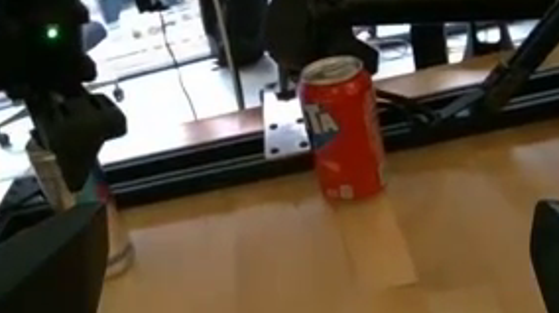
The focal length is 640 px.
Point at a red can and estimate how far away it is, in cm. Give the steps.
Pixel: (335, 83)
Endpoints: (329, 58), (357, 197)
Apparent size = sqrt((357 - 329)^2 + (197 - 58)^2) = 142 px
Real size: about 12.6 cm
Depth = focal length * real size / apparent size = 640 * 12.6 / 142 = 56.8 cm
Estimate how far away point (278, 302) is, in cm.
48.6
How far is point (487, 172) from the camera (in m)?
0.569
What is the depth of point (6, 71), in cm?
44.4
